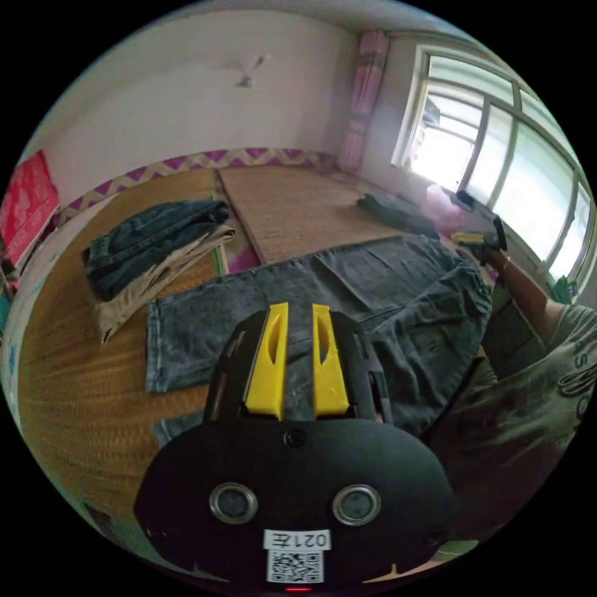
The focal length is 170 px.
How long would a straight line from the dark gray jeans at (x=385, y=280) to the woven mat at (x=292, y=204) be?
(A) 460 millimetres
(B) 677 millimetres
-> (B) 677 millimetres
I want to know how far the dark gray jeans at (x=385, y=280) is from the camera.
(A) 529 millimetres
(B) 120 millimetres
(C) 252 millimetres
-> (A) 529 millimetres
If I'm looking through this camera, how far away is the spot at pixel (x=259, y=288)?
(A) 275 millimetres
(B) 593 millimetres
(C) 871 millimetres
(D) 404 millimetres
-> (D) 404 millimetres
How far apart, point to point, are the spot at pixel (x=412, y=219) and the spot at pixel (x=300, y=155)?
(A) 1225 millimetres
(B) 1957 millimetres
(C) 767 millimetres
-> (B) 1957 millimetres
